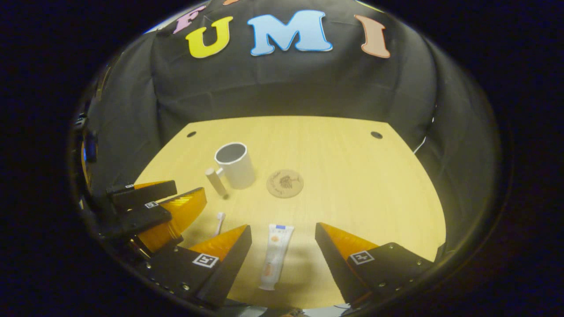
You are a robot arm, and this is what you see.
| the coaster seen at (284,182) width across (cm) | 9 |
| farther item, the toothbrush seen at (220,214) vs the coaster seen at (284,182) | coaster |
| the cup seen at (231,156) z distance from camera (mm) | 332 |
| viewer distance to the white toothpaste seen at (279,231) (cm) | 25 |
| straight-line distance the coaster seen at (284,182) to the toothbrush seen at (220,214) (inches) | 7 |
